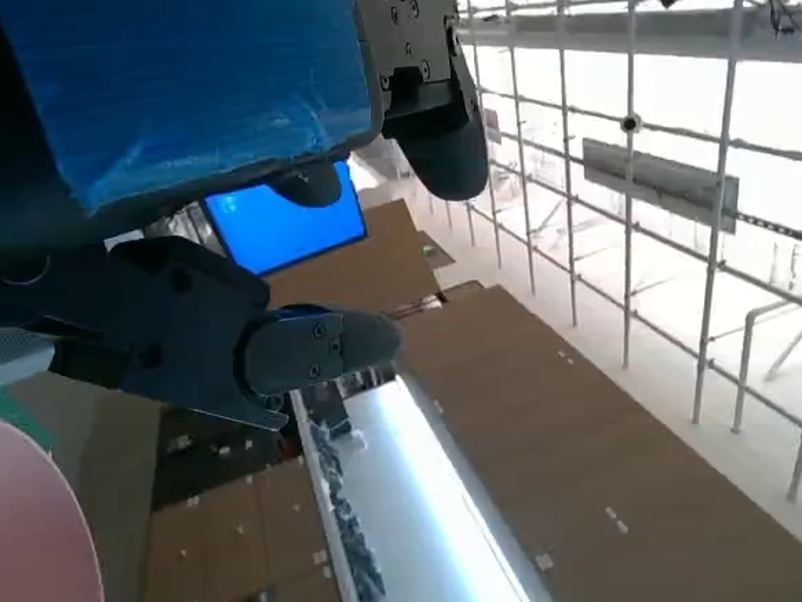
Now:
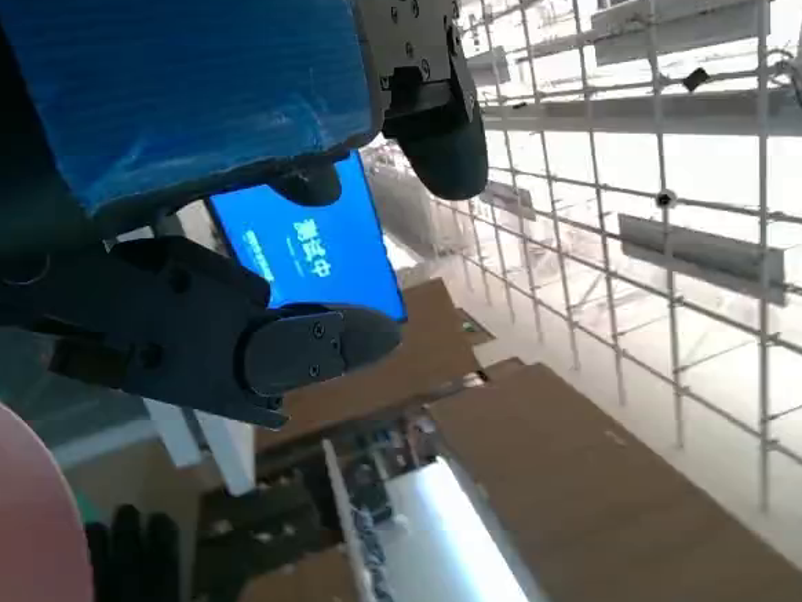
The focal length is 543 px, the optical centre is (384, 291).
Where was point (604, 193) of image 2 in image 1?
[570, 116]
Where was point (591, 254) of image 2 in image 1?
[554, 178]
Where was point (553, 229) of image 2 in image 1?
[517, 152]
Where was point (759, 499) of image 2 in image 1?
[692, 413]
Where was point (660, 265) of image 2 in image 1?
[621, 191]
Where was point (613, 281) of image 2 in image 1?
[574, 206]
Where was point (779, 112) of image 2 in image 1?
[752, 33]
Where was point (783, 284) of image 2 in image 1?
[735, 212]
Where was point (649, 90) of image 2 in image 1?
[625, 5]
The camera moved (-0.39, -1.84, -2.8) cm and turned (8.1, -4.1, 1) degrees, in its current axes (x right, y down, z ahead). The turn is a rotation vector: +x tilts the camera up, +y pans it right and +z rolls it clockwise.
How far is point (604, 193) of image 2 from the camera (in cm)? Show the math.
Same point in image 1: (570, 116)
Lens distortion: small
With the camera's turn undone = (570, 116) rotated by (-8.1, 4.1, -1) degrees = (605, 191)
Disparity in y = 191 - 193 = -2 px, too small to triangulate
Estimated depth ≈ 348.3 cm
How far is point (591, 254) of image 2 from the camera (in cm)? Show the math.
Same point in image 1: (554, 178)
Lens distortion: small
With the camera's turn undone = (554, 178) rotated by (-8.1, 4.1, -1) degrees = (593, 251)
Disparity in y = 251 - 254 = -3 px, too small to triangulate
Estimated depth ≈ 379.2 cm
